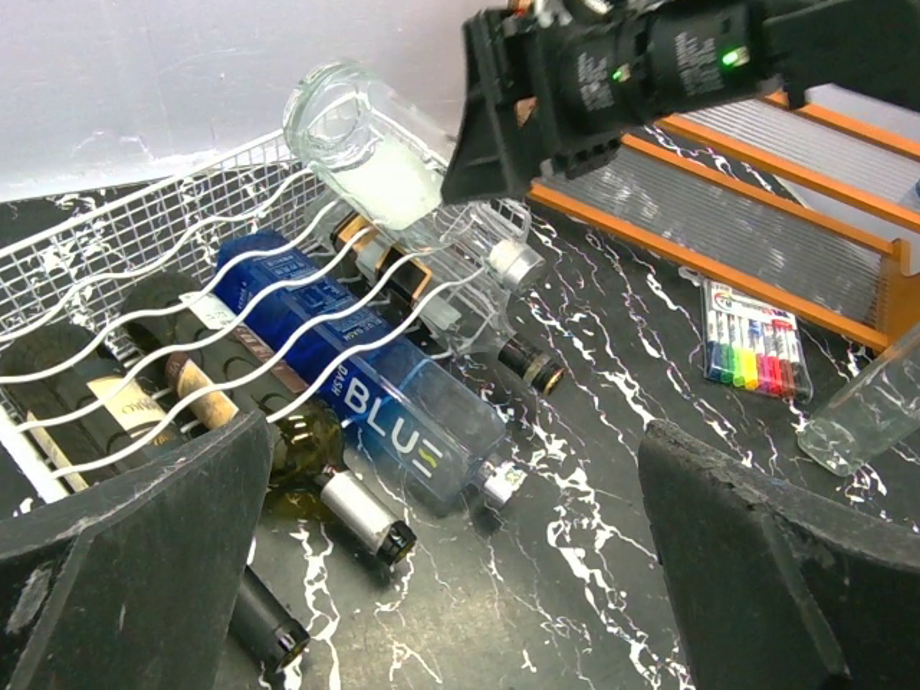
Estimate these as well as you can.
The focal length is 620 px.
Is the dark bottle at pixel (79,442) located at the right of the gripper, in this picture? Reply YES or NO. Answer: NO
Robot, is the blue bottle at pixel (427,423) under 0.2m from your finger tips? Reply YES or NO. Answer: NO
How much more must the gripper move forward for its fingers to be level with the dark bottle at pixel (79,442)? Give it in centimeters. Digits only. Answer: 13.2
